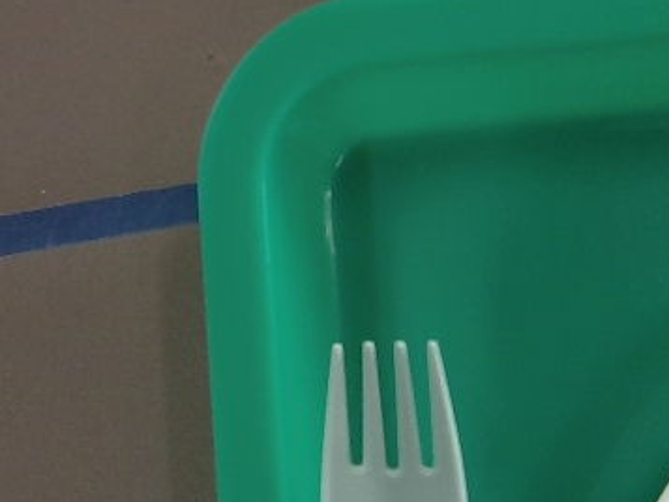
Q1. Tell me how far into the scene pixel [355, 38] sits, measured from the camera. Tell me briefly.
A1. Pixel [355, 38] lies at roughly 17.4 centimetres from the camera.

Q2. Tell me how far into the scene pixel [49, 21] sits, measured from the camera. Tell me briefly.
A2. Pixel [49, 21] lies at roughly 21.8 centimetres from the camera.

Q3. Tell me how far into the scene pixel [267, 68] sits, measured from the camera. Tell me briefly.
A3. Pixel [267, 68] lies at roughly 17.7 centimetres from the camera.

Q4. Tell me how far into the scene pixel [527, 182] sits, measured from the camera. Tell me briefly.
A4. Pixel [527, 182] lies at roughly 20.1 centimetres from the camera.

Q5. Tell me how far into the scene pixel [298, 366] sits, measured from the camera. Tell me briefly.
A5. Pixel [298, 366] lies at roughly 18.4 centimetres from the camera.

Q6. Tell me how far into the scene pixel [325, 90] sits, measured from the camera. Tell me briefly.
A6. Pixel [325, 90] lies at roughly 17.9 centimetres from the camera.

